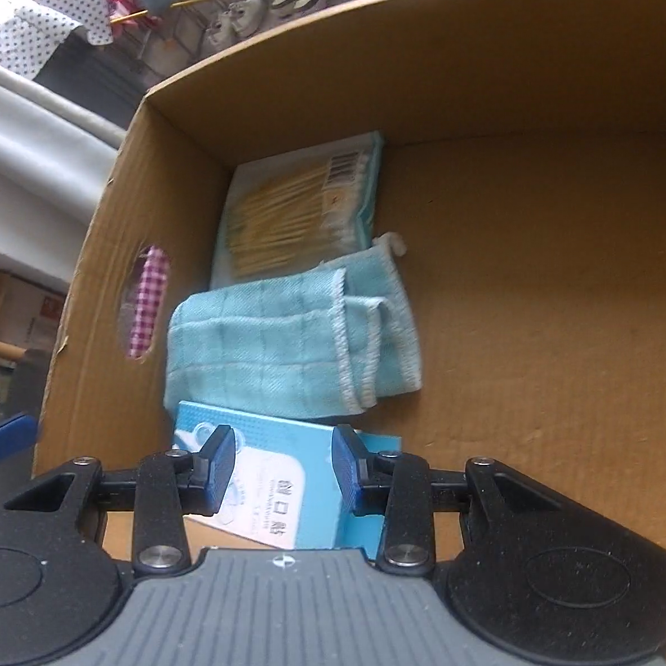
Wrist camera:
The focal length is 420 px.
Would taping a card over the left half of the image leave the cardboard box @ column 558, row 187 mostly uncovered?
yes
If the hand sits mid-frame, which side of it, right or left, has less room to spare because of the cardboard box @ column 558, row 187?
right
